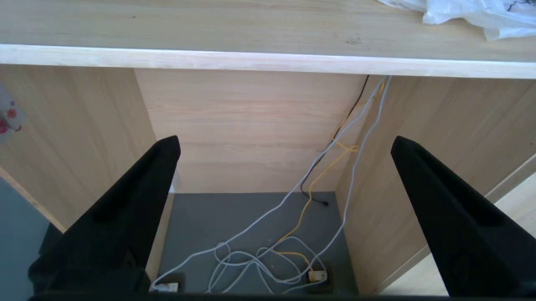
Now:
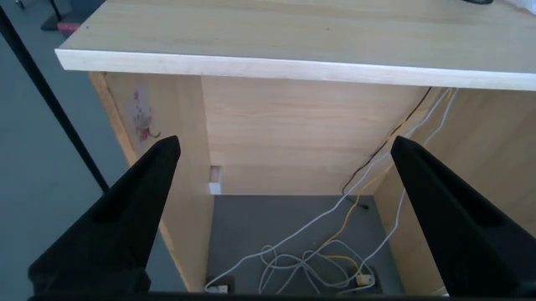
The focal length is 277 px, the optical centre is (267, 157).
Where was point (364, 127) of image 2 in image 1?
[309, 122]
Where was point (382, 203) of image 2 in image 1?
[340, 199]
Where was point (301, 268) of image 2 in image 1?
[254, 265]
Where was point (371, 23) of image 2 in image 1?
[172, 9]
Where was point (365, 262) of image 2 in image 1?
[318, 257]
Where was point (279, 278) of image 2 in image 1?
[230, 274]
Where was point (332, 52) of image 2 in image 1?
[108, 36]
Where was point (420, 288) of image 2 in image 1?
[369, 284]
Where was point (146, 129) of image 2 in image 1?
[1, 121]
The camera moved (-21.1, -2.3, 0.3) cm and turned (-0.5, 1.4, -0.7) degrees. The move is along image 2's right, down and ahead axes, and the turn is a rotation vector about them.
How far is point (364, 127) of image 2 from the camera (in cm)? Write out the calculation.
Match in image 1: (309, 122)
Lens distortion: small
Corrected for the turn = (309, 122) rotated by (0.5, -1.4, 0.7) degrees = (303, 120)
Shift in x = 303 - 364 = -61 px
Pixels from centre = 303 - 267 = 36 px
Depth = (focal length · move right - pixels from centre · move ahead) / shift = (277 · (-21.1) - 36 · 0.3) / (-61) = (-5844.7 - 10.8) / (-61) = -5855.5 / (-61) = 96.0 cm
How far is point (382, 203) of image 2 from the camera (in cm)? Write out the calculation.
Match in image 1: (340, 199)
Lens distortion: small
Corrected for the turn = (340, 199) rotated by (0.5, -1.4, 0.7) degrees = (332, 197)
Shift in x = 332 - 382 = -50 px
Pixels from centre = 332 - 267 = 65 px
Depth = (focal length · move right - pixels from centre · move ahead) / shift = (277 · (-21.1) - 65 · 0.3) / (-50) = (-5844.7 - 19.5) / (-50) = -5864.2 / (-50) = 117.3 cm
